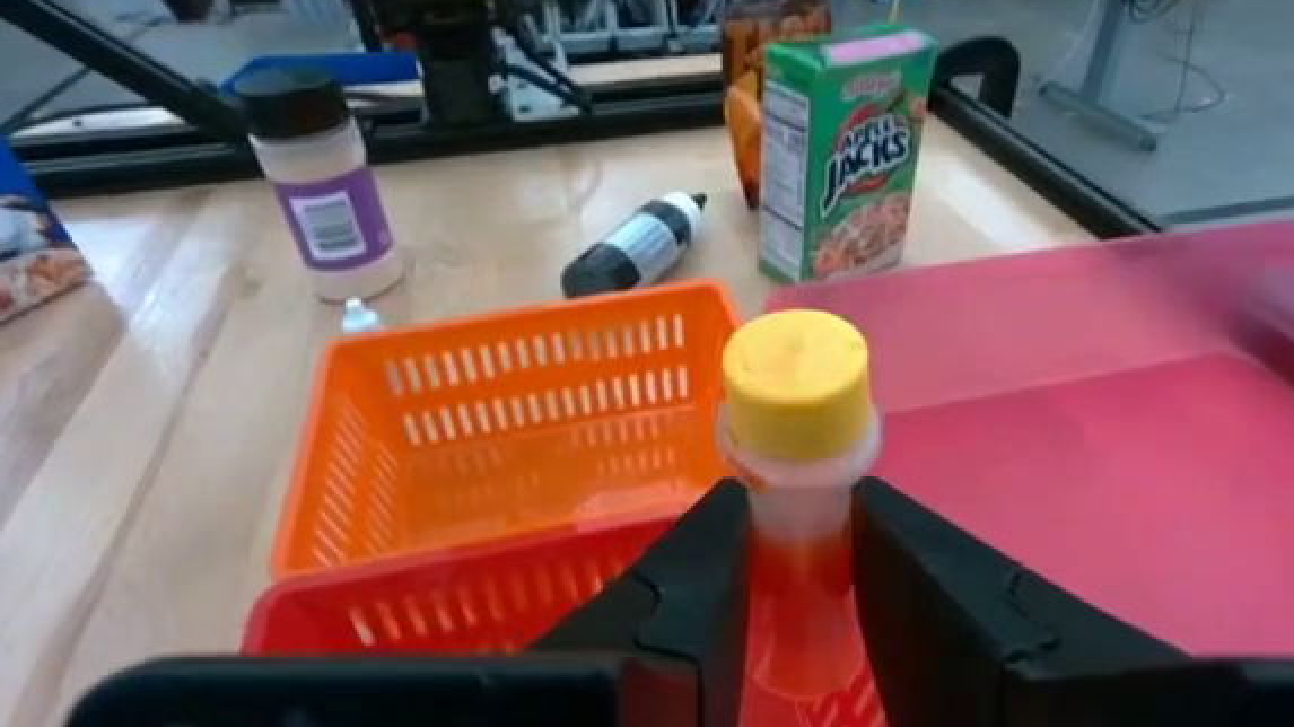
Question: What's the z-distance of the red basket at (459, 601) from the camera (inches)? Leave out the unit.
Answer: 8.0

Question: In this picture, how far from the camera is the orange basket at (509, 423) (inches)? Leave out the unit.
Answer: 11.9

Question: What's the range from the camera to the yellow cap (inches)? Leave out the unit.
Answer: 3.6

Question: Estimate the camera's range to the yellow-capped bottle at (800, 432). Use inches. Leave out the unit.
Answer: 3.5

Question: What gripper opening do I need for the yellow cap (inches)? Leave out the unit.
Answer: 0.7

